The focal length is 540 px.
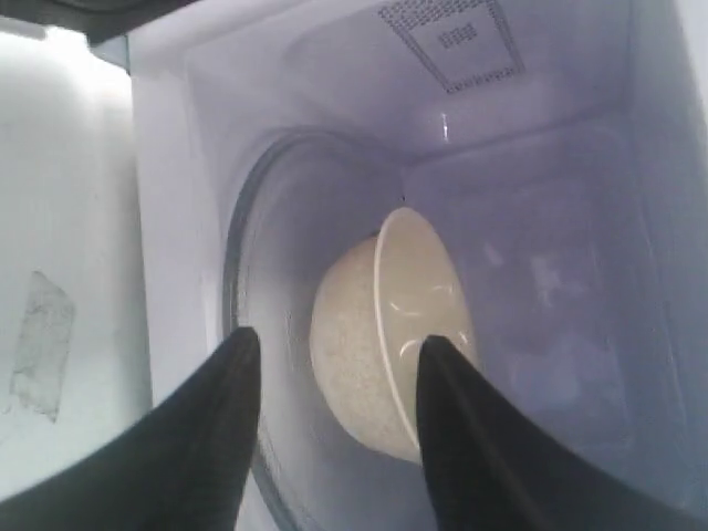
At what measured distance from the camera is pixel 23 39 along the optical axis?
8.79 inches

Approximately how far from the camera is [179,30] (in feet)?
0.683

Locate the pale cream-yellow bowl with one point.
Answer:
(388, 331)

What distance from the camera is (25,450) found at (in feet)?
0.603

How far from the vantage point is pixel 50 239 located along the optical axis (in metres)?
0.211

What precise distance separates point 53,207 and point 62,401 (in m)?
0.074

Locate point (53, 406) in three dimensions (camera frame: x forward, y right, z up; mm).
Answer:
(196, -107, -59)

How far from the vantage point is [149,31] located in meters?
0.214

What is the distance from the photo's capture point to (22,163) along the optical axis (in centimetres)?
20.9

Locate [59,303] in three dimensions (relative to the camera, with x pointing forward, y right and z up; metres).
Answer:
(0.208, -0.111, -0.023)

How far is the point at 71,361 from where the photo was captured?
0.679ft

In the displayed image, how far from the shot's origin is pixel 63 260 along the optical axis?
214mm
